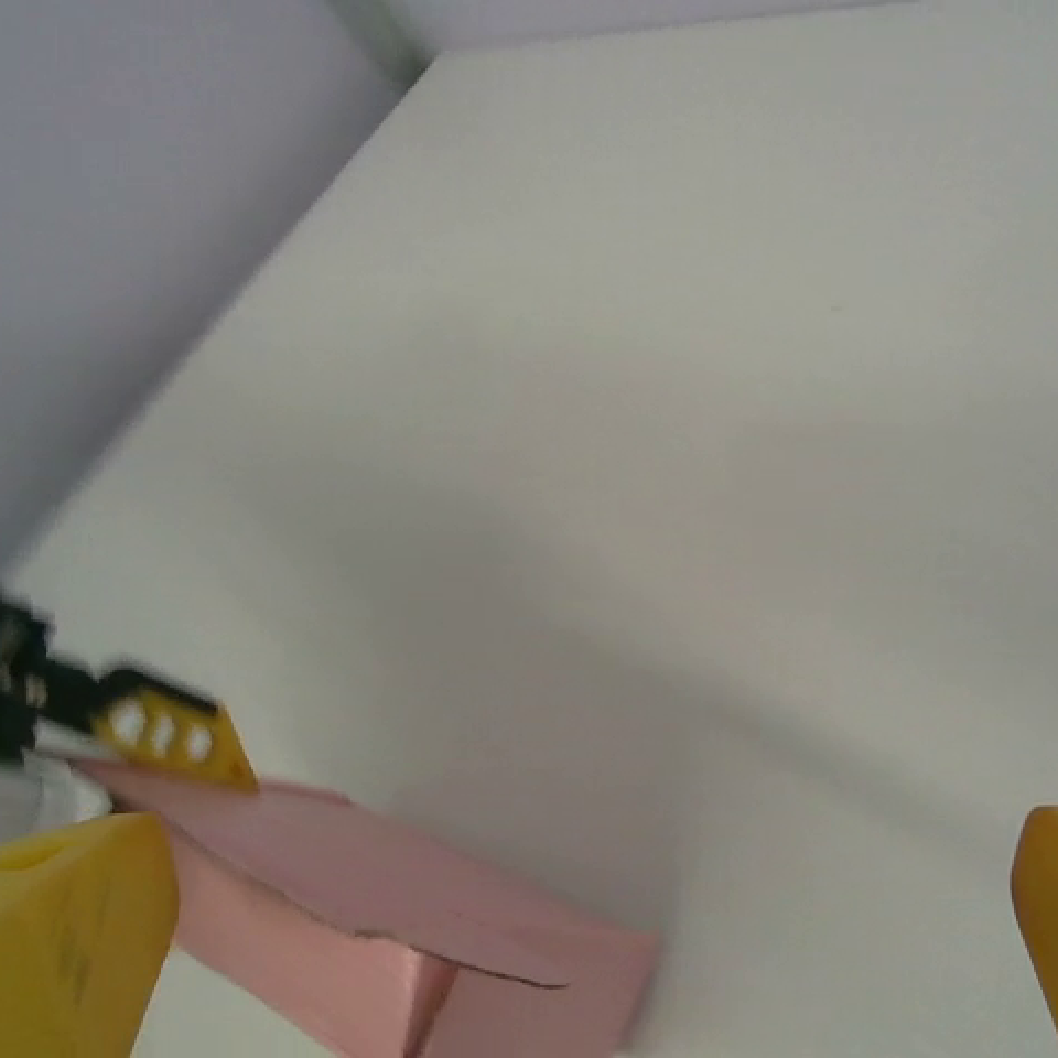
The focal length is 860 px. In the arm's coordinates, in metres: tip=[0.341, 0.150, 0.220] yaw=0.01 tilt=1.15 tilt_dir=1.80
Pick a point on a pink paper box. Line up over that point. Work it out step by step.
Pink paper box: at (395, 946)
Where the gripper would land: (917, 1047)
Gap right in the image ≈ -0.083 m
Gap up in the image ≈ 0.011 m
Image right, in the arm's axes = (cos(yaw), sin(yaw)) = (cos(0.01), sin(0.01)) = (1.000, 0.010)
Image up, in the arm's axes = (-sin(yaw), cos(yaw)) = (-0.010, 1.000)
Move = gap right × image right + gap up × image up = -0.083 × (1.000, 0.010) + 0.011 × (-0.010, 1.000) = (-0.083, 0.010) m
New position = tip + move = (0.341, 0.150) + (-0.083, 0.010) = (0.258, 0.160) m
Distance to move = √((-0.083)² + 0.010²) = 0.084 m
Lined up to begin with (within 0.02 m)? 0.084 ≥ 0.02, so no
